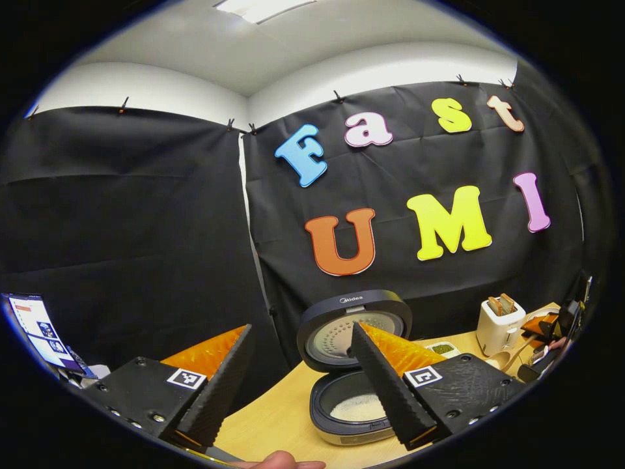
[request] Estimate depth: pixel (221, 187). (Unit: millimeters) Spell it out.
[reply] Nine hundred thirty-two millimetres
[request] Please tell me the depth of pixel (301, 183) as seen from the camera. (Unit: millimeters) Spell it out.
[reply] Nine hundred seventy-six millimetres
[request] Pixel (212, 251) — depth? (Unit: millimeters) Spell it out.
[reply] Eight hundred twenty-six millimetres
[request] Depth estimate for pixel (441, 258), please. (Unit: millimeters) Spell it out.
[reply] Six hundred ninety millimetres
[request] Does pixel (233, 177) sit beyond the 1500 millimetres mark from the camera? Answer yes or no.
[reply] No
